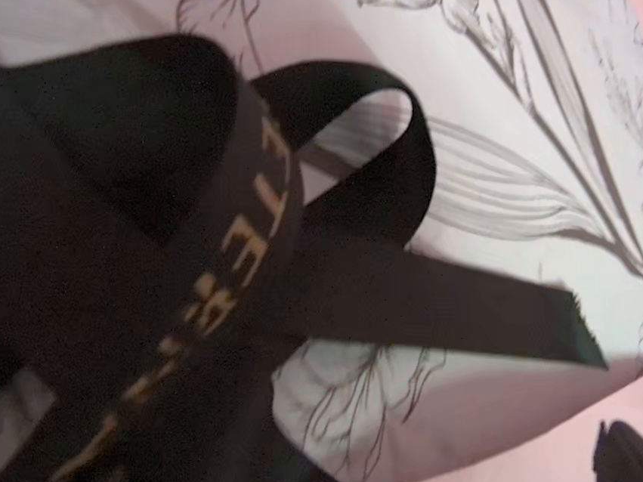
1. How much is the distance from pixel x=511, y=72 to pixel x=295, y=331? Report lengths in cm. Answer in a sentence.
It comes to 13.4cm.
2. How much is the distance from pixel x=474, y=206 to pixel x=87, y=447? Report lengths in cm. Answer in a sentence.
It comes to 12.5cm.
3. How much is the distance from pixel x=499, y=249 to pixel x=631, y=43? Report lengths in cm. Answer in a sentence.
It comes to 17.7cm.
